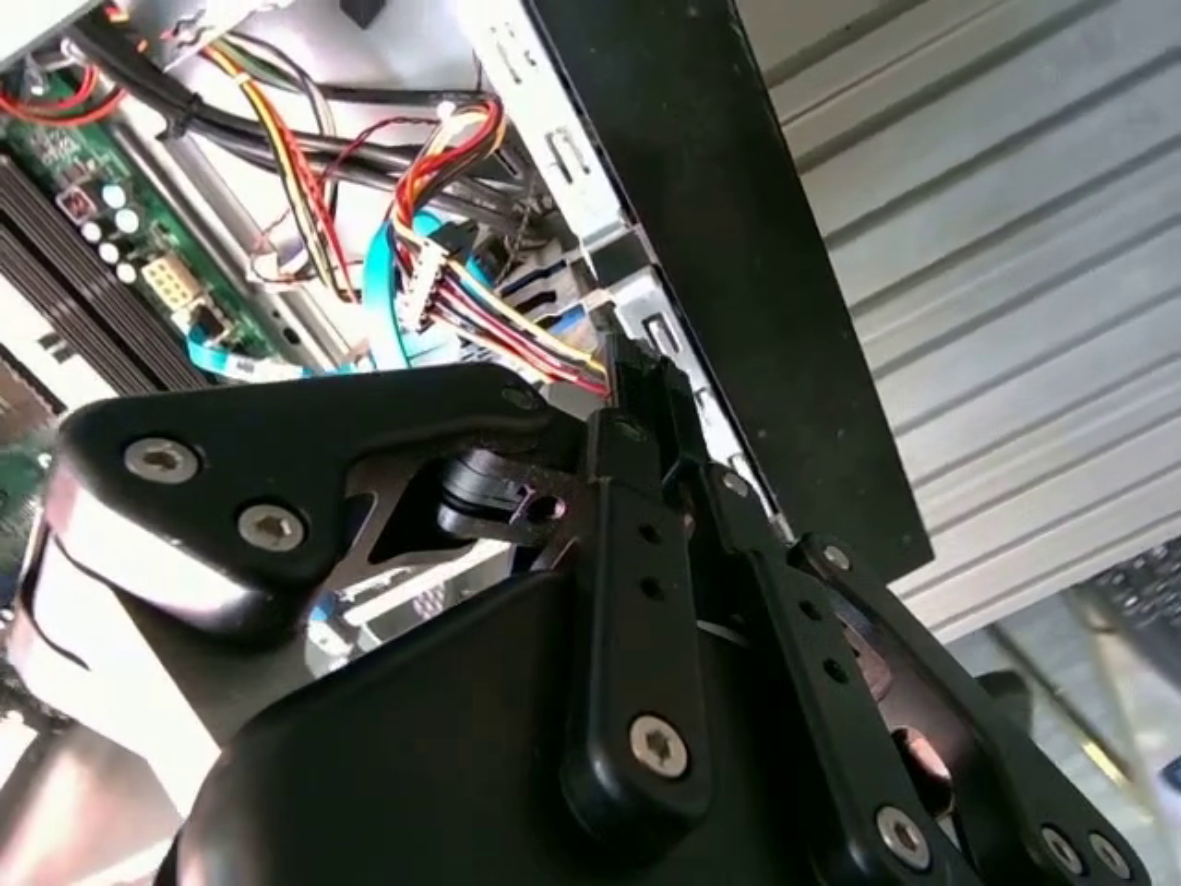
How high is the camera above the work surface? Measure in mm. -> about 331 mm
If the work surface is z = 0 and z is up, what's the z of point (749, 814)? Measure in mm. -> about 288 mm
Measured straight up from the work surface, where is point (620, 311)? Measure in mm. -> about 167 mm
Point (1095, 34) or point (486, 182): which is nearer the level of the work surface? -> point (1095, 34)
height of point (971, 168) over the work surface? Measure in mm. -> about 0 mm
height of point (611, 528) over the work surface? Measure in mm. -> about 257 mm
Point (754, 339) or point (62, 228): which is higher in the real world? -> point (754, 339)
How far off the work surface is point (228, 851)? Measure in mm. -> about 297 mm
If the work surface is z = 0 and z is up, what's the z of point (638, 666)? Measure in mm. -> about 279 mm
